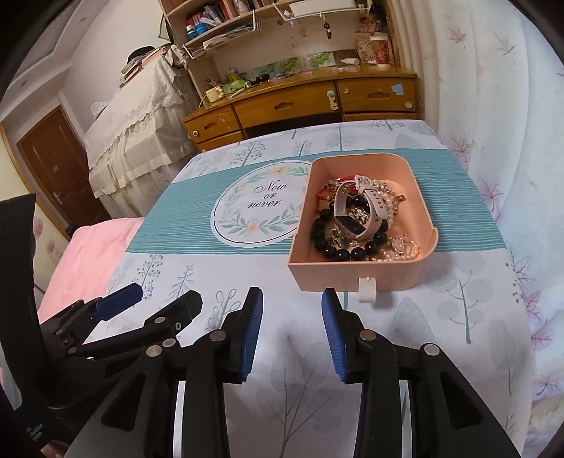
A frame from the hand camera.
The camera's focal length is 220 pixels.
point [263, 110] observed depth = 0.861 meters
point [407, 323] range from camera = 0.162 meters
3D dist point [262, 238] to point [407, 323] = 0.198 meters
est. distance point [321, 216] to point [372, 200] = 0.082 meters
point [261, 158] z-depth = 0.433 meters
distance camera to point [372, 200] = 0.185 meters
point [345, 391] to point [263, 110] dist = 1.044 meters
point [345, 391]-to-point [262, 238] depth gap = 0.136 meters
